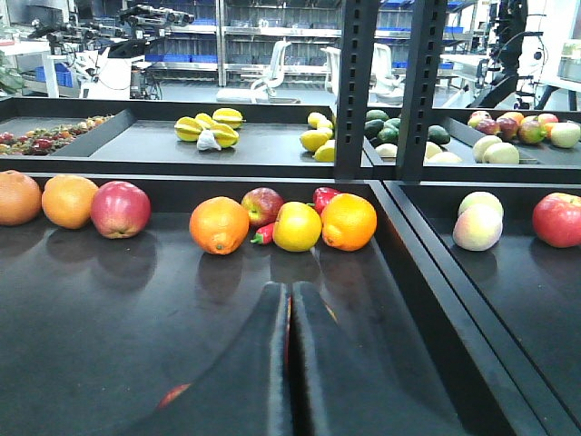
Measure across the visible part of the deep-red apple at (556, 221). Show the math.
True size ≈ 9.5 cm
Opposite edges: (556, 193), (556, 246)
Apparent size = 246 - 193 = 53 px
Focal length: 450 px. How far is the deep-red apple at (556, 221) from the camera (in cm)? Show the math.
Depth = focal length × true size / apparent size = 450 × 9.5 / 53 = 80.7 cm
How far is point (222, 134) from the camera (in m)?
1.287
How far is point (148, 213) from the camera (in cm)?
78.1
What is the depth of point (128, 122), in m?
1.524
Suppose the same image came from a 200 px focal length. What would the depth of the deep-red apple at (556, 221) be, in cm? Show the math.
Depth = focal length × true size / apparent size = 200 × 9.5 / 53 = 35.8 cm
